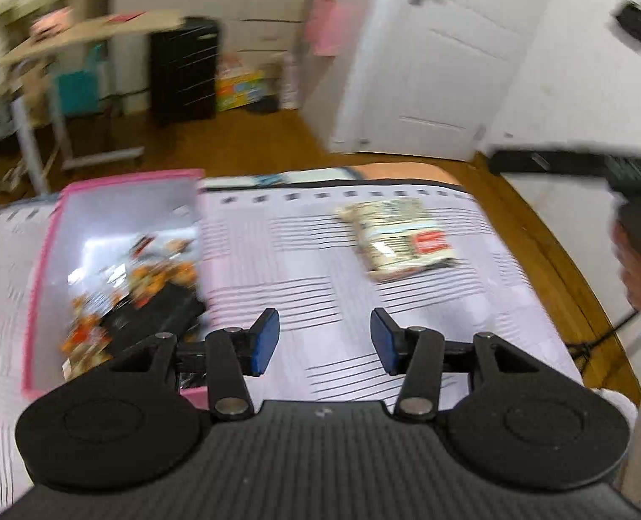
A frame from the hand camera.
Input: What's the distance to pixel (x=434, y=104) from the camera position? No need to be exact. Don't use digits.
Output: One hundred thirty-eight centimetres
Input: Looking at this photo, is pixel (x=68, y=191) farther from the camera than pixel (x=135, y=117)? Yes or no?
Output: No
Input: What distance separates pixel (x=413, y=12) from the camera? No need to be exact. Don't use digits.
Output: Ninety-five centimetres
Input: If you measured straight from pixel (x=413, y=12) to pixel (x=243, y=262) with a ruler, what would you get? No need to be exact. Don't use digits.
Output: One hundred twenty-four centimetres
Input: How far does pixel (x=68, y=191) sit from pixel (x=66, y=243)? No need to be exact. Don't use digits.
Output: Seven centimetres
